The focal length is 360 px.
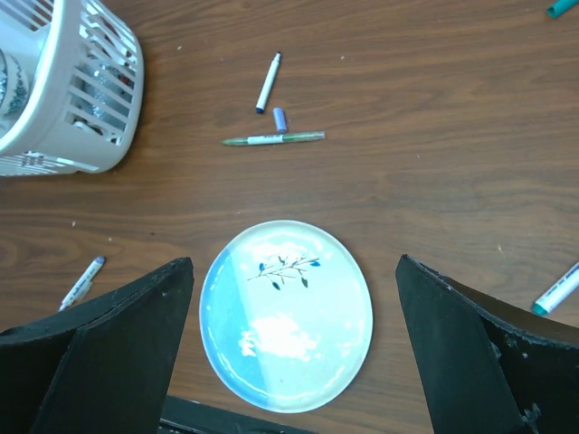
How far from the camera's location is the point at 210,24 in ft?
1.730

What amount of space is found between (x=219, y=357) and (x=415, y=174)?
0.307 m

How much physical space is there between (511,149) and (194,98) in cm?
41.2

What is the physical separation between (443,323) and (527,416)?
0.122ft

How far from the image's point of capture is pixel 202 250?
465 millimetres

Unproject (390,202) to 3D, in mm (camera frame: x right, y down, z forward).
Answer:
(101, -22, 386)

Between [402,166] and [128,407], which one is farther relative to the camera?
[402,166]

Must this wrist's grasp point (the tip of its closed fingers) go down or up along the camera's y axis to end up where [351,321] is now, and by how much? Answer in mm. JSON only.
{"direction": "down", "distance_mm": 85}

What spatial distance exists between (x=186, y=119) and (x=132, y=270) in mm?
229

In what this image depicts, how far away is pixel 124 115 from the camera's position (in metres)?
0.507

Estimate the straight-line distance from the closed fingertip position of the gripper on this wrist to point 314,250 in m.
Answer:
0.251

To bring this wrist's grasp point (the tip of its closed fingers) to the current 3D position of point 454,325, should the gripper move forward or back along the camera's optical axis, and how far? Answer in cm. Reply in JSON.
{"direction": "back", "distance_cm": 5.4}

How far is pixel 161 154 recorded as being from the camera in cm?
51.9

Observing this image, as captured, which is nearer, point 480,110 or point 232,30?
point 480,110

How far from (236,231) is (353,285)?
165 millimetres

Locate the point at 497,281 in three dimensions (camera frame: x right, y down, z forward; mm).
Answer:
(191, 56, 336)

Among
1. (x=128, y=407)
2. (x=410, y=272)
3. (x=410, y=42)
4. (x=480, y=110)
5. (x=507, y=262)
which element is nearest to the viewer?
(x=128, y=407)

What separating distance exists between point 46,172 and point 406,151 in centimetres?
54.6

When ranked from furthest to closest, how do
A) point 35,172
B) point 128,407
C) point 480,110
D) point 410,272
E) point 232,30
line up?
point 35,172, point 232,30, point 480,110, point 410,272, point 128,407

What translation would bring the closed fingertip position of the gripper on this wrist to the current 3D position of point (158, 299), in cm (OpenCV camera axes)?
(-4.3, 0.7, -3.6)

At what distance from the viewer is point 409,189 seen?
0.380m

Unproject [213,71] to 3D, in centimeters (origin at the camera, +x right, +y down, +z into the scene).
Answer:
(-11.9, -21.7, 50.8)

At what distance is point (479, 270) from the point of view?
34.3 cm

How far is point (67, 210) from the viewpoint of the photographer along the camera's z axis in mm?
575

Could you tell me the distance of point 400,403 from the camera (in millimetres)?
350

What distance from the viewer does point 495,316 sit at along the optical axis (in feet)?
0.288

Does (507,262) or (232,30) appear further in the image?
(232,30)
